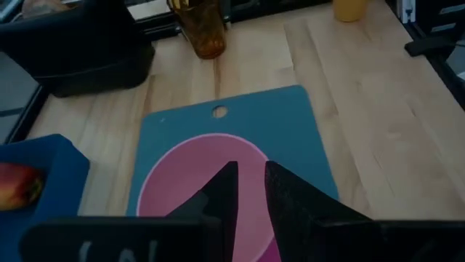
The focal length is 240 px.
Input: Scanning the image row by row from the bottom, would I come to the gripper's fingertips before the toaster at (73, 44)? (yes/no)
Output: Yes.
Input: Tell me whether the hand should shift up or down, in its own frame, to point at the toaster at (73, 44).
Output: up
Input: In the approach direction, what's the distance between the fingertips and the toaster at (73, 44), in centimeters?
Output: 32.7
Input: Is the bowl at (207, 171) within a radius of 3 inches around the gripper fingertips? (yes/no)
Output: No.
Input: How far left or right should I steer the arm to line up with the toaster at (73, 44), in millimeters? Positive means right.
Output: -286
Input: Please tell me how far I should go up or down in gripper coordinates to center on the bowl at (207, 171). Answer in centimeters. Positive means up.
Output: -9.6
